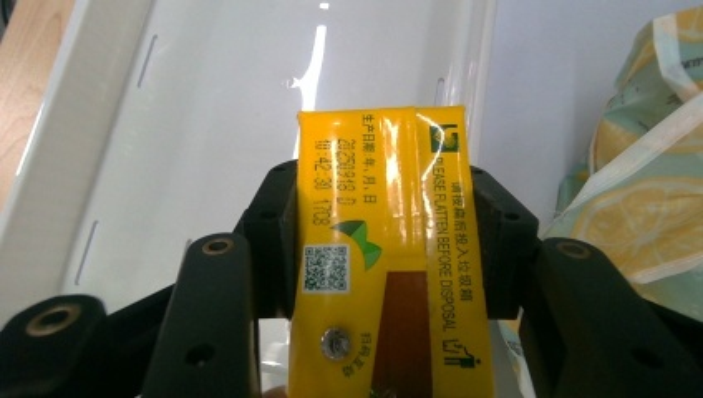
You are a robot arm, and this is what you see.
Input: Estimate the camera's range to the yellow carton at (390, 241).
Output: 8.6cm
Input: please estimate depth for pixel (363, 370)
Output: 7.9cm
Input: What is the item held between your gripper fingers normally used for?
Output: Holding a drink
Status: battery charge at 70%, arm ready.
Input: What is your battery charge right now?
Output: My battery charge is at 70%.
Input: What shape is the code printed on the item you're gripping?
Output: Square
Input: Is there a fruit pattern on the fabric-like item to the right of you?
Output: Yes, it has a pattern of citrus slices.
